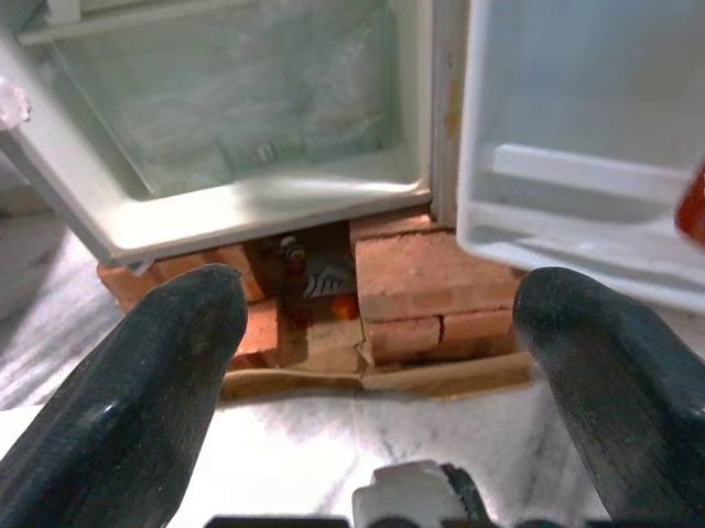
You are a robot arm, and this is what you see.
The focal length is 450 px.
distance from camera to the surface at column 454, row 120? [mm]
It's 422 millimeters away.

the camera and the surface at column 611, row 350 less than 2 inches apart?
no

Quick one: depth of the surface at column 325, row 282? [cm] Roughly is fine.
Maybe 78 centimeters.

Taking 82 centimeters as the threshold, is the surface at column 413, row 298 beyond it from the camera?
no

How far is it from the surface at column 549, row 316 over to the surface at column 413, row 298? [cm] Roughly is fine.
Roughly 46 centimeters.

